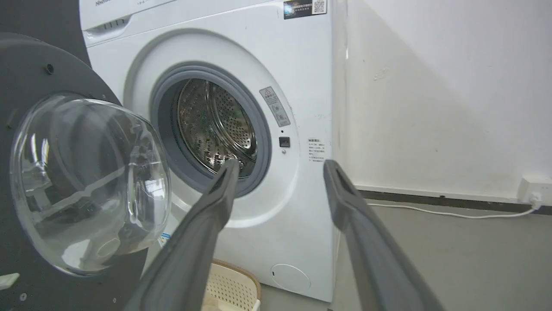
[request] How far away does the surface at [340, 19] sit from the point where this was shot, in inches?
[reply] 14.0 in
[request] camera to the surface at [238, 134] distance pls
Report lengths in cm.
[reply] 86.7 cm
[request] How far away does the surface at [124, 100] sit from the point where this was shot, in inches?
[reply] 21.2 in
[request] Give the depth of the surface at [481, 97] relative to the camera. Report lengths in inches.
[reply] 27.1 in
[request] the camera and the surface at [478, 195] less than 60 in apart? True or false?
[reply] true
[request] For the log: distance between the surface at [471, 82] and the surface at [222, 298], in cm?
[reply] 104.5 cm
